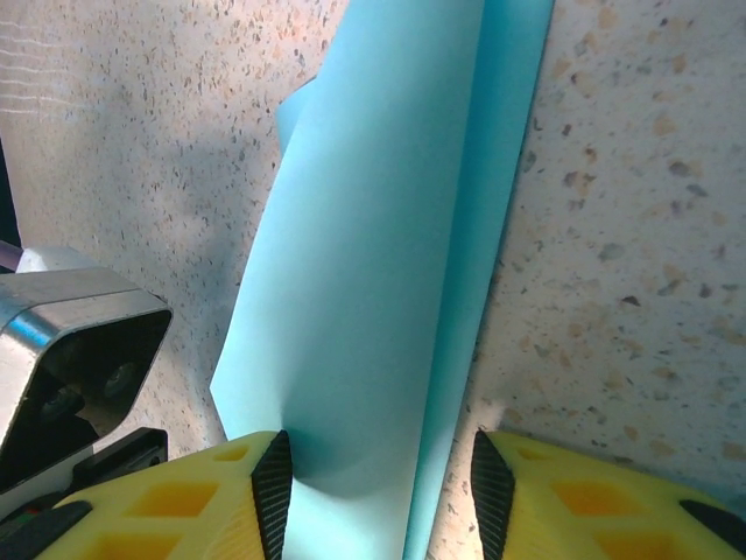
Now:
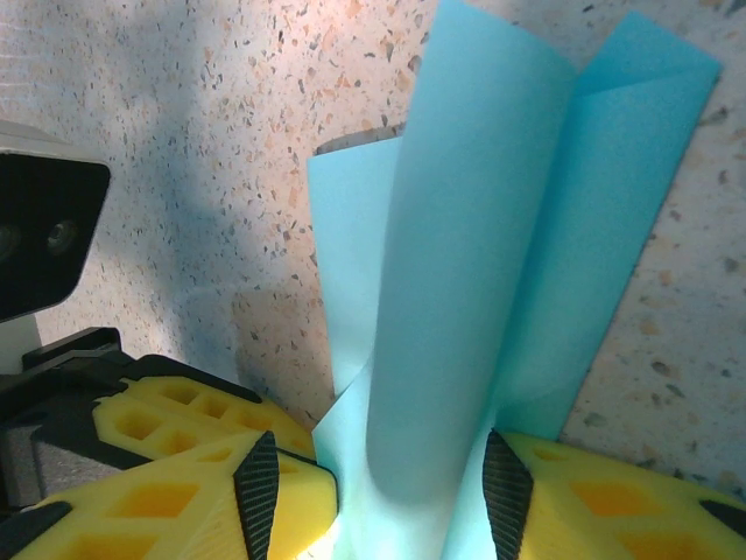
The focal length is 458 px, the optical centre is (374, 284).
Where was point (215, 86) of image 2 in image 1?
[227, 12]
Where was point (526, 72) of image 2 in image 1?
out of view
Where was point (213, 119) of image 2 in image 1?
[225, 46]
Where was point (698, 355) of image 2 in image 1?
[721, 141]
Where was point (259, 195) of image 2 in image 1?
[267, 110]
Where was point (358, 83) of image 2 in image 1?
out of view
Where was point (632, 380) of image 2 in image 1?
[649, 193]
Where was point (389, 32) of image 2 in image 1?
out of view
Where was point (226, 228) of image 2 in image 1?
[237, 155]
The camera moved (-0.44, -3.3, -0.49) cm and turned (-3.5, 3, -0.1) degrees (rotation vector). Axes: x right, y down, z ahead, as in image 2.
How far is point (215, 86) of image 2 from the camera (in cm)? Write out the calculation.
Match in image 1: (227, 12)
Lens distortion: small
Without the rotation = (227, 12) rotated by (3.5, -3, 0.1) degrees = (194, -33)
Disparity in y = -33 - 86 = -119 px
Pixels from centre = -33 - 284 = -317 px
Depth = (focal length * move down - pixels from centre * move ahead) / disparity = (458 * (-3.3) - (-317) * (-0.49)) / (-119) = (-1511.4 - 155.33) / (-119) = -1666.73 / (-119) = 14.0 cm
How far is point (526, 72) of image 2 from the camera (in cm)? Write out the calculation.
Match in image 1: out of view, so can't triangulate
Depth by eye ≈ 6.9 cm
